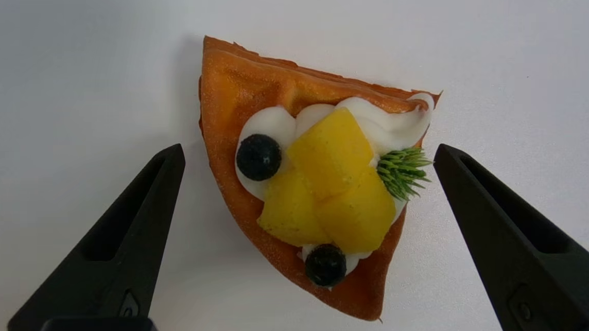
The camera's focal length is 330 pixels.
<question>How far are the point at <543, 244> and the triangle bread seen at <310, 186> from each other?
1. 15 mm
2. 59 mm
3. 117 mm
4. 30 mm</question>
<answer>2.</answer>
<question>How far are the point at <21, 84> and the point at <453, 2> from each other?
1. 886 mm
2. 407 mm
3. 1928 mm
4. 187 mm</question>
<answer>4.</answer>
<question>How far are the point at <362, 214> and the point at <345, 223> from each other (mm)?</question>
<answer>5 mm</answer>
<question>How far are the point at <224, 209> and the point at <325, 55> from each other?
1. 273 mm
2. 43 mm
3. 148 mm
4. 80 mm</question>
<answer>4.</answer>
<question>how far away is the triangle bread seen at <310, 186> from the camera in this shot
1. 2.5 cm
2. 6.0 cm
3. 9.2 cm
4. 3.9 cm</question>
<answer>3.</answer>
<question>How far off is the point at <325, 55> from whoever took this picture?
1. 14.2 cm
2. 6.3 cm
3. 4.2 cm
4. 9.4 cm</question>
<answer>1.</answer>
